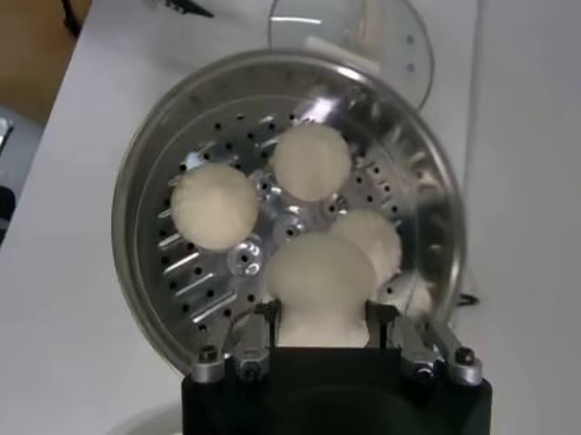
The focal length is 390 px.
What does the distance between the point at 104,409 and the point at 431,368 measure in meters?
0.433

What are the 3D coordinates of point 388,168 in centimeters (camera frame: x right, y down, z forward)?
(10.7, -5.3, 41.9)

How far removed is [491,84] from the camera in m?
0.667

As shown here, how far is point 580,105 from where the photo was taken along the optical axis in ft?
2.335

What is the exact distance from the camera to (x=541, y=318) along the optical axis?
0.600 meters

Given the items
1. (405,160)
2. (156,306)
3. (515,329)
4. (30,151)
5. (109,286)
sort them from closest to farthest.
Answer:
(156,306), (405,160), (109,286), (515,329), (30,151)

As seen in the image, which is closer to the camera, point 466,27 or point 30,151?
point 466,27

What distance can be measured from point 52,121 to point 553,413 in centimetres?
82.2

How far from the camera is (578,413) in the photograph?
22.85 inches

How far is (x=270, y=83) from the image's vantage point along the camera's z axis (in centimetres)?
37.5

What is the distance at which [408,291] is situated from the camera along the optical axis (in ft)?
1.305

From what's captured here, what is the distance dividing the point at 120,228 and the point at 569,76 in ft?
2.755

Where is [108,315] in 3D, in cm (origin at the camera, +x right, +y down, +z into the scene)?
(-21.5, 11.6, 46.5)

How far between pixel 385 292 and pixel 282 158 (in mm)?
172

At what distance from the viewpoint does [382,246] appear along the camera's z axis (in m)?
0.352

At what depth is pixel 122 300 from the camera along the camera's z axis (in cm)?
47.1

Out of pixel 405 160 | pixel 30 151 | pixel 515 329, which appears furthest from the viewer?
pixel 30 151

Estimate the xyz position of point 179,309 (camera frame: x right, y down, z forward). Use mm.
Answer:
(-98, 81, 344)

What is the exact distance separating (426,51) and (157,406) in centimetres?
66.8

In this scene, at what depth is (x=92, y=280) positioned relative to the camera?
0.468 meters

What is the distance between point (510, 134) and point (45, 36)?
133.8 centimetres

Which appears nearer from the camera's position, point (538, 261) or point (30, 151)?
point (538, 261)

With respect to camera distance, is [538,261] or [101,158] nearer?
[101,158]
